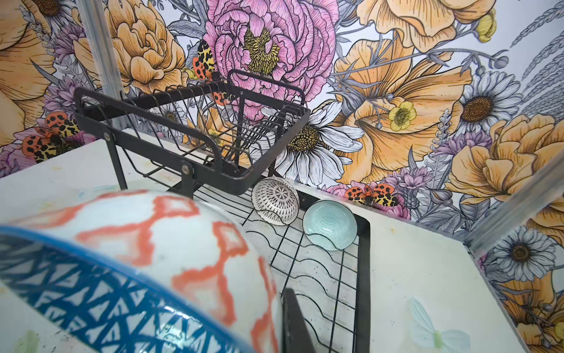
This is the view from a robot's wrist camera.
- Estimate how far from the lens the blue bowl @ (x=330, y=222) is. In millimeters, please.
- 434 millimeters
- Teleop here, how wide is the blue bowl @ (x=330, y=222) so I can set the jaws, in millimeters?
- 110 millimeters
